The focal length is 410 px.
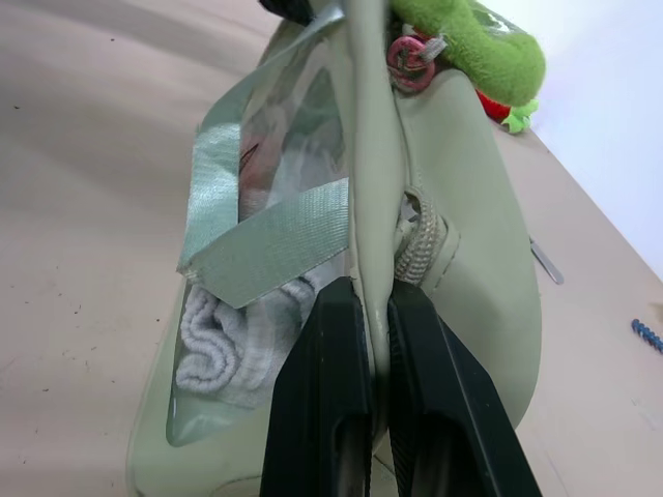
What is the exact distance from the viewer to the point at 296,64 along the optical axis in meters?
0.171

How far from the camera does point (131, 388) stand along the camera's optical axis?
18.3 centimetres

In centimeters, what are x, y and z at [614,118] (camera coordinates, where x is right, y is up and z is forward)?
(42.0, 18.9, 59.4)

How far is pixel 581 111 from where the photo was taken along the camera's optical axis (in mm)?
637

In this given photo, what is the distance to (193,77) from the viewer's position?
354mm

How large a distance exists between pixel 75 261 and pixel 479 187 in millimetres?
196

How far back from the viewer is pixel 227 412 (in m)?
0.137

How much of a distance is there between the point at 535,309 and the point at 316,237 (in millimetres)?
58

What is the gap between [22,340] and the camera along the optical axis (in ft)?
0.577

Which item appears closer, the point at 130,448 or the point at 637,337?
the point at 130,448

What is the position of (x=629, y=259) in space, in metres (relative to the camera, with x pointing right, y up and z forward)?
(0.394, -0.014, 0.530)

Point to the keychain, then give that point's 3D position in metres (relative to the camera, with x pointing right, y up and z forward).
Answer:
[478,47], at (0.050, 0.067, 0.136)

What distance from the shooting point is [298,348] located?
0.234ft

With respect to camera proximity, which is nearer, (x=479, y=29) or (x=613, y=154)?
(x=479, y=29)

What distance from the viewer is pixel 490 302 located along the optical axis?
97 mm

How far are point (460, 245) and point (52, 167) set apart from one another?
0.238 m

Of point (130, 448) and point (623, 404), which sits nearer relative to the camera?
point (130, 448)

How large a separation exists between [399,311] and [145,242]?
0.640 ft
